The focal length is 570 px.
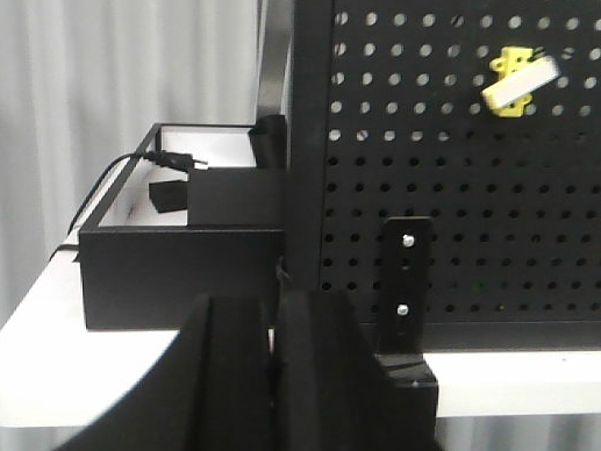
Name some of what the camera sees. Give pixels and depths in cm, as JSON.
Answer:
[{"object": "black box", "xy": [186, 252], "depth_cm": 37.6}, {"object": "white table", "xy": [52, 363], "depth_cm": 35.8}, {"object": "yellow switch", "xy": [517, 80], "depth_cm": 31.0}]

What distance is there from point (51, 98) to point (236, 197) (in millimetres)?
754

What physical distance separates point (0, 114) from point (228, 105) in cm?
40.4

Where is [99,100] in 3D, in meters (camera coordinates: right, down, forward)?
(-0.369, -0.229, 1.025)

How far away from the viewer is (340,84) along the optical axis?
1.038 ft

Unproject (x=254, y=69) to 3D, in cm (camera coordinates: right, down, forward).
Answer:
(-8.3, -27.9, 100.3)

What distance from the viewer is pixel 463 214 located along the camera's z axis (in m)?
0.354

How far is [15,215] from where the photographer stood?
1.057 metres

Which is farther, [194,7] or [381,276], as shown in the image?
[194,7]

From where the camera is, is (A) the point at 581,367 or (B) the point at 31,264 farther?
(B) the point at 31,264

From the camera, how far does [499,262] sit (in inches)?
14.38

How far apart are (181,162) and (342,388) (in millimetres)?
504

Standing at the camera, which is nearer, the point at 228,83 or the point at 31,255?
the point at 228,83

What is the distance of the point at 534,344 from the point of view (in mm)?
390

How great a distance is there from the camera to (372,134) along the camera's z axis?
329 mm

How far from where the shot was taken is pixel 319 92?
31.6 centimetres

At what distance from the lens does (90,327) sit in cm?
38.6

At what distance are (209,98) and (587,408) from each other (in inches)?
32.08
